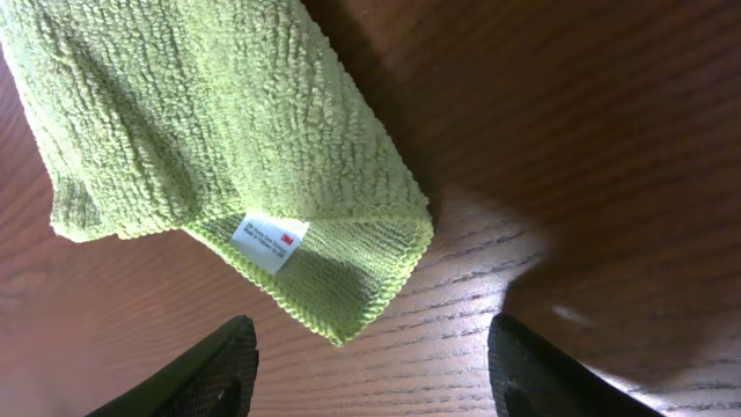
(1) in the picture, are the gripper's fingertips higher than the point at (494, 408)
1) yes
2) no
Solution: 1
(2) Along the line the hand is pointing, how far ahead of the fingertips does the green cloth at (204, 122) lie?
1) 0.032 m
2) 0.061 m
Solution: 1
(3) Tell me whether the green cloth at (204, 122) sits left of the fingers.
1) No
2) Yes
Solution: 2
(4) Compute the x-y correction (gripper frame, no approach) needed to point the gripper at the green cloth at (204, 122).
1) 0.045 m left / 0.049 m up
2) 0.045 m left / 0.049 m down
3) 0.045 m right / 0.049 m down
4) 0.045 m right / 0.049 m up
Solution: 1
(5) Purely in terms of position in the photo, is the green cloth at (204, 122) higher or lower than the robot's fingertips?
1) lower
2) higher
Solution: 2
